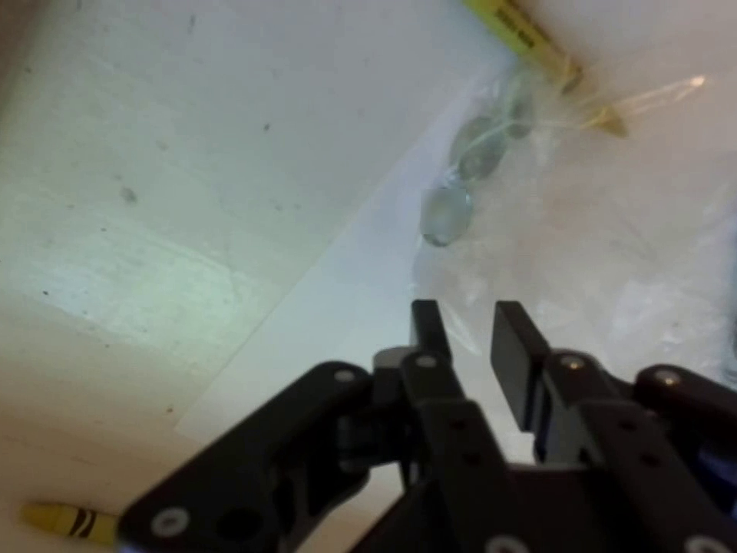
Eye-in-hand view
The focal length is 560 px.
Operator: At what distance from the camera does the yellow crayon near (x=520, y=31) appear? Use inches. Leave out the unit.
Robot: 5.5
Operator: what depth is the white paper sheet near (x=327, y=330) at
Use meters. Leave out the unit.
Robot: 0.182
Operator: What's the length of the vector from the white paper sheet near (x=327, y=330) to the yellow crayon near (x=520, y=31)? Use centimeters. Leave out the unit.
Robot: 10.2
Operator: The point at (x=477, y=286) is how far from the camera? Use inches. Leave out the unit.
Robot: 7.3
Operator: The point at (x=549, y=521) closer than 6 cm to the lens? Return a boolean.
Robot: false
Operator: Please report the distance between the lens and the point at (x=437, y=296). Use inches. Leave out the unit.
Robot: 7.2
